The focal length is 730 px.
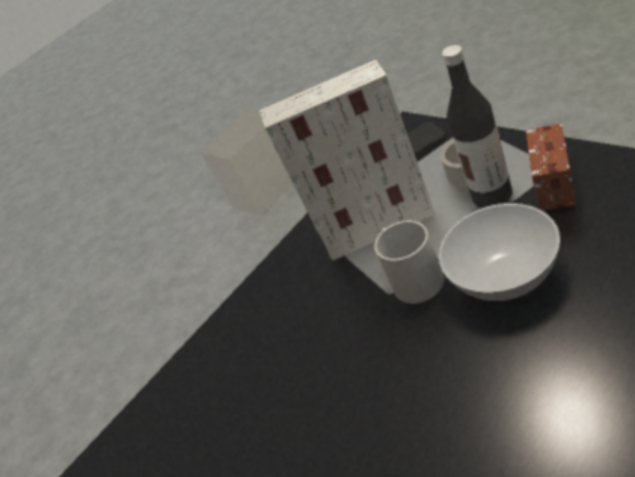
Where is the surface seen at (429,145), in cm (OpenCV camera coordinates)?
(22.6, -18.9, 146.7)

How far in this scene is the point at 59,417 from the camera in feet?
8.364

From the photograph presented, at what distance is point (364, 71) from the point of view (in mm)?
1159

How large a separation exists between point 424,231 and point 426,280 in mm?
76

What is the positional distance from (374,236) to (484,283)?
0.801 ft

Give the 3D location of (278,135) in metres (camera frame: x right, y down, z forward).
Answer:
(-0.059, -0.162, 1.154)

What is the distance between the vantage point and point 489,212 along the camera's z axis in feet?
3.864

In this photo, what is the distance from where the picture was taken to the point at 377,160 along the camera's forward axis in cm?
122.0

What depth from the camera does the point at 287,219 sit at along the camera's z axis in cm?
287.7

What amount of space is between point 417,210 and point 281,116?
31.1 centimetres

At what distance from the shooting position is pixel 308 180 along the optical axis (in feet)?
3.986

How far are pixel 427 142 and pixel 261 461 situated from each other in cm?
71.3

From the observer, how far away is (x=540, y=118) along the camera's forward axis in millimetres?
2754

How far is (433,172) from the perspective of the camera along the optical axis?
4.606 ft
